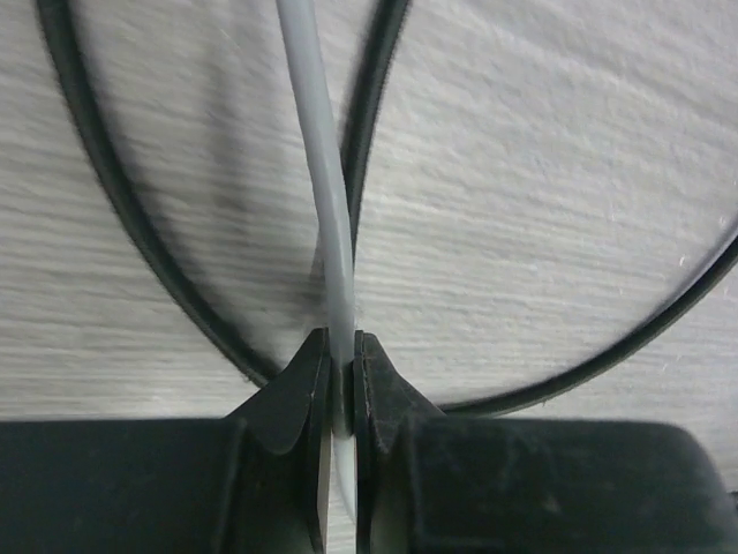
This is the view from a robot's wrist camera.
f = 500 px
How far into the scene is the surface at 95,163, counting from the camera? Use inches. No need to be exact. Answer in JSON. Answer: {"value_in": 4}
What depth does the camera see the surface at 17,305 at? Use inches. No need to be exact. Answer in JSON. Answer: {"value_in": 5}
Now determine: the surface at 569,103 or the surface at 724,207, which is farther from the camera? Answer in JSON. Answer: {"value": "surface at 724,207"}
